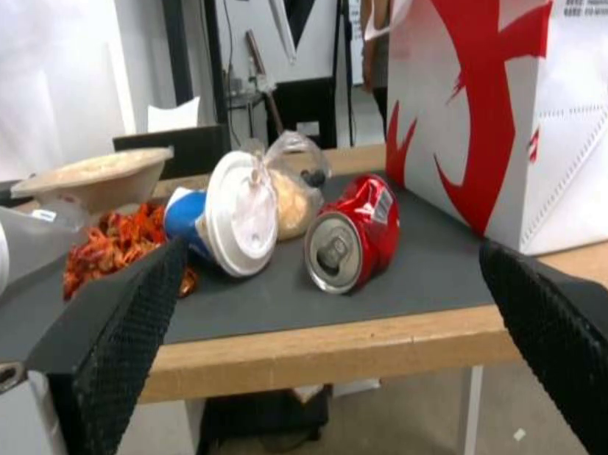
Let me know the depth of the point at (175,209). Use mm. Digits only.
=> 363
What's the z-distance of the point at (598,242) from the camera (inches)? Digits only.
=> 12.3
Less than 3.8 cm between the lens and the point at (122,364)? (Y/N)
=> N
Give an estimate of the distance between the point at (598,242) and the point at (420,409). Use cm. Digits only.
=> 102.2
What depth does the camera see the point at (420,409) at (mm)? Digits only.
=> 1213
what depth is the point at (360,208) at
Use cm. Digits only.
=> 35.3
